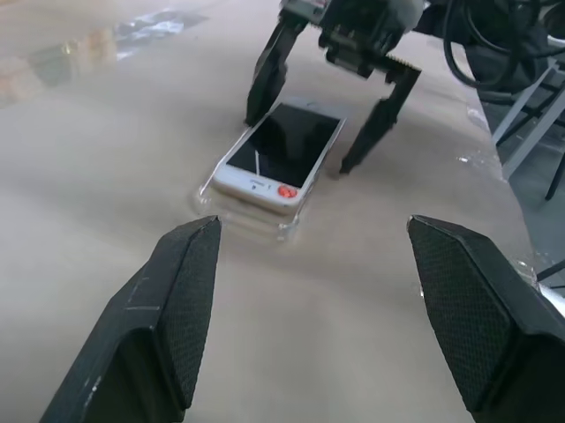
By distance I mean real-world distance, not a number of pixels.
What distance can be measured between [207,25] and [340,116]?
0.249m

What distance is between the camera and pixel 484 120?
14.74 inches

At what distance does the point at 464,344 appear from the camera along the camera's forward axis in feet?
0.229

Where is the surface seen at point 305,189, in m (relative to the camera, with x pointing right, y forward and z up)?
(0.014, 0.210, 0.014)

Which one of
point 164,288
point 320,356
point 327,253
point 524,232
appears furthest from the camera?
point 524,232

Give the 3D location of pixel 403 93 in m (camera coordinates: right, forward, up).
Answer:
(0.078, 0.222, 0.077)

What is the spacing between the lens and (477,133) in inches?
13.45

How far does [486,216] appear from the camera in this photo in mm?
238

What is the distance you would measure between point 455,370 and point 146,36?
412 millimetres

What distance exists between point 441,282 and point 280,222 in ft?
0.397

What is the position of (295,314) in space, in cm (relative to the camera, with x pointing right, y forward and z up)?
(0.5, 15.0, -4.4)

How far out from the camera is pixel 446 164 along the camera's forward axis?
28.2 cm

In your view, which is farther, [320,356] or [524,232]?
[524,232]

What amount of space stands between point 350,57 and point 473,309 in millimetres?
198

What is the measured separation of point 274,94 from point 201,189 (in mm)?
110

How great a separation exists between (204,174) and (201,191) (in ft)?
0.057

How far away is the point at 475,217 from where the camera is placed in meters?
0.234

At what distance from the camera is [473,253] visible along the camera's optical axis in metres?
0.071

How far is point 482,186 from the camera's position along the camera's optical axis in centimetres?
26.7

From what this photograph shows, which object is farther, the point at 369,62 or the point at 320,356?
the point at 369,62

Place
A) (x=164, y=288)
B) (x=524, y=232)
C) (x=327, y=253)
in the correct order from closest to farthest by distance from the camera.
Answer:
1. (x=164, y=288)
2. (x=327, y=253)
3. (x=524, y=232)

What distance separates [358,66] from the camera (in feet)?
0.750
